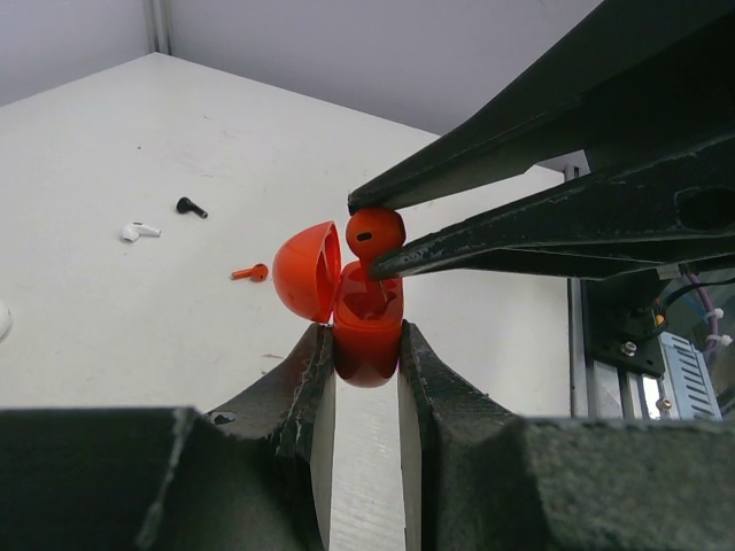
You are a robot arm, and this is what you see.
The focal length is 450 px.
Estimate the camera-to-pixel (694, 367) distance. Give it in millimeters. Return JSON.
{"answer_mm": 421}
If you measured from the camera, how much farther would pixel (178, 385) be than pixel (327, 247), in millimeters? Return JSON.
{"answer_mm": 174}
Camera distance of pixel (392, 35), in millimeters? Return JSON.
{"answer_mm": 671}
